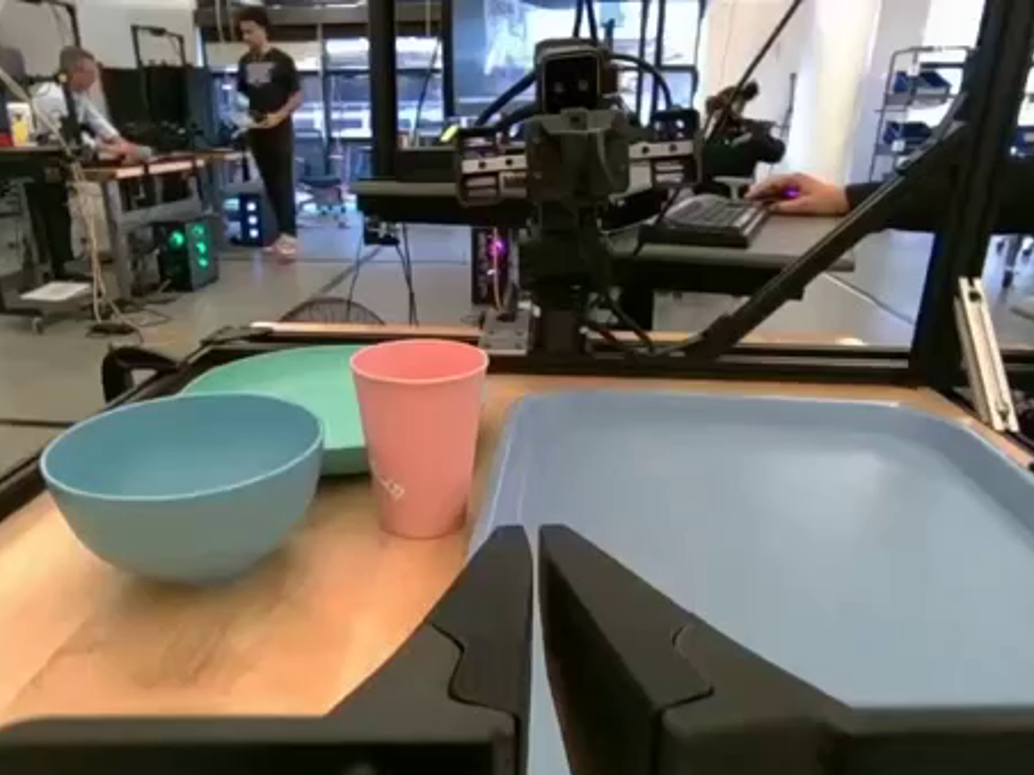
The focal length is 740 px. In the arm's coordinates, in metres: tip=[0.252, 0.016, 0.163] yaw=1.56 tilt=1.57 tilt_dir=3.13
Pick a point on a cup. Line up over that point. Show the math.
Cup: pixel (433, 472)
Where the gripper would land: below the image
Offset right in the image ≈ -0.024 m
Offset up in the image ≈ 0.315 m
Image right, in the arm's axes = (cos(yaw), sin(yaw)) = (cos(1.56), sin(1.56)) = (0.011, 1.000)
Image up, in the arm's axes = (-sin(yaw), cos(yaw)) = (-1.000, 0.011)
Move = offset right × image right + offset up × image up = -0.024 × (0.011, 1.000) + 0.315 × (-1.000, 0.011) = (-0.315, -0.021) m
Target = tip + move = (0.252, 0.016) + (-0.315, -0.021) = (-0.063, -0.005) m
Distance to move = √((-0.315)² + (-0.021)²) = 0.316 m
Lined up before moving (within 0.02 m)? 0.316 ≥ 0.02, so no
